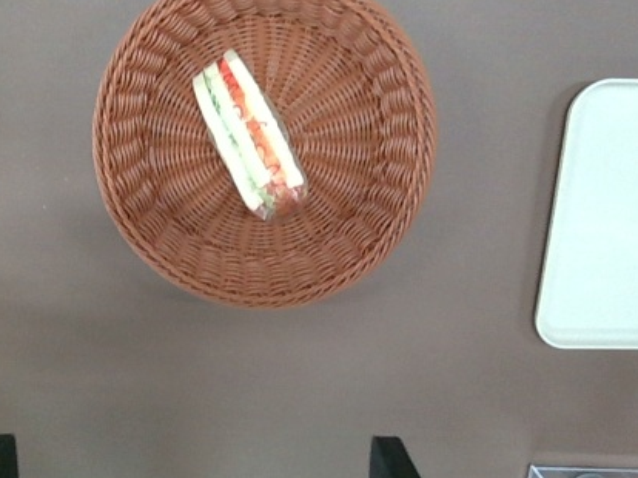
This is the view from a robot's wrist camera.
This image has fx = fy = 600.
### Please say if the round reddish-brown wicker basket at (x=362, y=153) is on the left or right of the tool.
right

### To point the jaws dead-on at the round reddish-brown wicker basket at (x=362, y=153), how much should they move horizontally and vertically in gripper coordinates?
right 125 millimetres and up 78 millimetres

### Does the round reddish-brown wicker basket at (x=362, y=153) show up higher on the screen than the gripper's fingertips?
yes

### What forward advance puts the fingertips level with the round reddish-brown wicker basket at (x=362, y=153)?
around 404 millimetres

